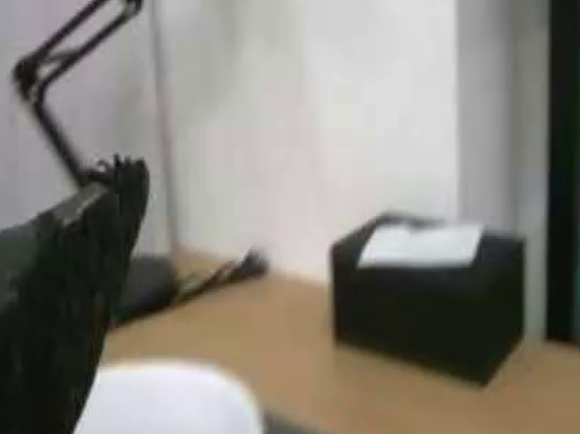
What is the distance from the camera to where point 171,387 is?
60.3cm

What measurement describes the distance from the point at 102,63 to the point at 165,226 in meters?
0.222

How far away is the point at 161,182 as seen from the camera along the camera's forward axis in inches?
44.83

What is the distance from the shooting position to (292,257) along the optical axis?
102.5 cm

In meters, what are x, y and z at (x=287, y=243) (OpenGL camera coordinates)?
(0.000, -0.029, -1.027)

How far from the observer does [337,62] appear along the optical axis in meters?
0.916

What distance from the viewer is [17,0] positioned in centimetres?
124.8

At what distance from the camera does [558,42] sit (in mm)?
829

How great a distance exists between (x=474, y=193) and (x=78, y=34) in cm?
68.5

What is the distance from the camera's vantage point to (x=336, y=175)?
37.39 inches

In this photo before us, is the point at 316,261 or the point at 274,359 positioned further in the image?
the point at 316,261

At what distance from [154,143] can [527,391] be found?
66.6 centimetres

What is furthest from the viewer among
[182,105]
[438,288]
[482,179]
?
[182,105]

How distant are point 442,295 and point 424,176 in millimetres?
178

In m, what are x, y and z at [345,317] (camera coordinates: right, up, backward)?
(0.069, -0.089, -0.806)

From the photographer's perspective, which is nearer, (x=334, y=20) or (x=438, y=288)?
(x=438, y=288)

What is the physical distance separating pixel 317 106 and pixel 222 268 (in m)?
0.227

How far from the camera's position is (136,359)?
846 mm

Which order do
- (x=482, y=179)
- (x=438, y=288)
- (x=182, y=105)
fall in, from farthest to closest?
1. (x=182, y=105)
2. (x=482, y=179)
3. (x=438, y=288)

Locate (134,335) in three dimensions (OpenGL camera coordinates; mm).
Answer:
(-193, -113, -907)

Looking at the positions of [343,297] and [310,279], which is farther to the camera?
[310,279]

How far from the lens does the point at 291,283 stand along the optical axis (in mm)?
1000

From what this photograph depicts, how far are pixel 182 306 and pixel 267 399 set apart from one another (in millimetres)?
263
